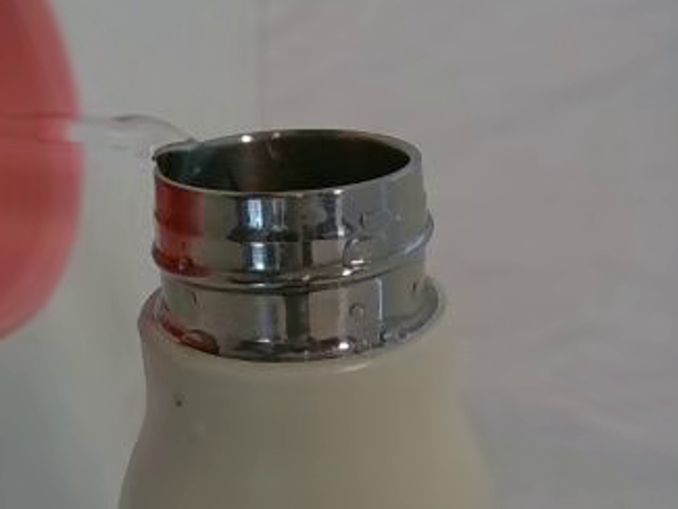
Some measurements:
1. How far does the spot at pixel <631, 251> lie from the point of view of this shot? Use a full sentence.
Measured from the camera, the spot at pixel <631, 251> is 19.2in away.
2. How far from the camera would you say the spot at pixel <539, 393> is? Use a full sentence.
The spot at pixel <539, 393> is at a depth of 19.0in.
3. How far apart are the spot at pixel <30, 245> and the spot at pixel <631, 251> in real space, point to point? Use a full sentence.
The distance of the spot at pixel <30, 245> from the spot at pixel <631, 251> is about 16.4in.
4. Does the spot at pixel <549, 332> or the spot at pixel <30, 245> sit farther from the camera? Use a full sentence.
Comparing the spot at pixel <30, 245> and the spot at pixel <549, 332>, the more distant object is the spot at pixel <549, 332>.
5. What's farther from the viewpoint: the spot at pixel <57, 134> or the spot at pixel <672, 26>? Use a full sentence.
Given the spot at pixel <57, 134> and the spot at pixel <672, 26>, the farther one from the lens is the spot at pixel <672, 26>.
6. Looking at this photo, what's the depth of the spot at pixel <107, 15>? Use a full sentence.
Looking through the camera, the spot at pixel <107, 15> is about 13.5in away.
